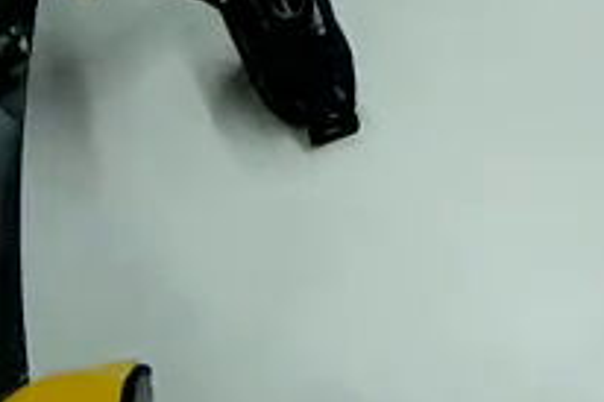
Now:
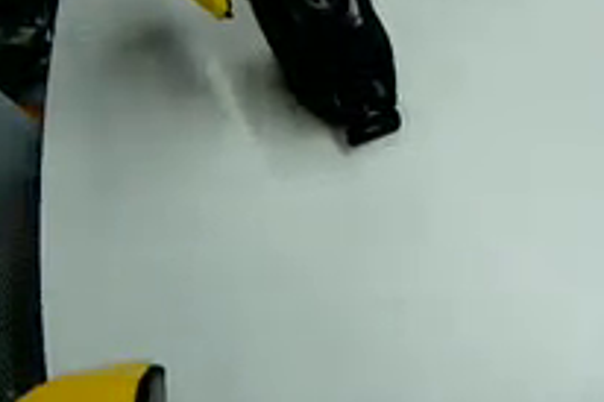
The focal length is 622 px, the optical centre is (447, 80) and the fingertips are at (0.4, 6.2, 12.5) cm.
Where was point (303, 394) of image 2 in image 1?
[275, 386]
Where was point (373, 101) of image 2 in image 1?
[334, 104]
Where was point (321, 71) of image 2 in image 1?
[286, 77]
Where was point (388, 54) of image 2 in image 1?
[349, 60]
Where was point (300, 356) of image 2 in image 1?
[271, 349]
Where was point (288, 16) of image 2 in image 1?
[258, 25]
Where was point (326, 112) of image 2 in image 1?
[290, 115]
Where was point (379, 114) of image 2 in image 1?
[339, 117]
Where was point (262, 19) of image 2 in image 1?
[233, 28]
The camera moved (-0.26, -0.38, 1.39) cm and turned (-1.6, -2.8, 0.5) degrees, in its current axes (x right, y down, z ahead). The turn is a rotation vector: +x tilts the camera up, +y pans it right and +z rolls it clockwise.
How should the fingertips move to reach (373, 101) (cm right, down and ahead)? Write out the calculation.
Same point in image 1: (334, 104)
Lens distortion: too large to triangulate
Depth by eye ≈ 25.9 cm
Right of the camera = (x - centre x) × depth / focal length = (373 - 447) × 25.9 / 622 = -3.1 cm
Down from the camera = (y - centre y) × depth / focal length = (101 - 80) × 25.9 / 622 = 0.9 cm
Offset = (right, down, depth) - fingertips = (-3.1, 0.9, 25.9) - (0.4, 6.2, 12.5) = (-3.5, -5.3, 13.4) cm
Is that point where the fingertips would close? no
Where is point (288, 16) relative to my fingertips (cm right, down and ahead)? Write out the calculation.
Same point in image 1: (258, 25)
Lens distortion: small
Corrected for the turn = (258, 25) rotated by (1.6, 2.8, -0.5) degrees = (290, 10)
Shift in y = 10 - 16 = -6 px, too small to triangulate
Depth by eye ≈ 24.6 cm
Right of the camera = (x - centre x) × depth / focal length = (288 - 447) × 24.6 / 622 = -6.3 cm
Down from the camera = (y - centre y) × depth / focal length = (16 - 80) × 24.6 / 622 = -2.5 cm
Offset = (right, down, depth) - fingertips = (-6.3, -2.5, 24.6) - (0.4, 6.2, 12.5) = (-6.7, -8.7, 12.1) cm
Is that point where the fingertips would close? no
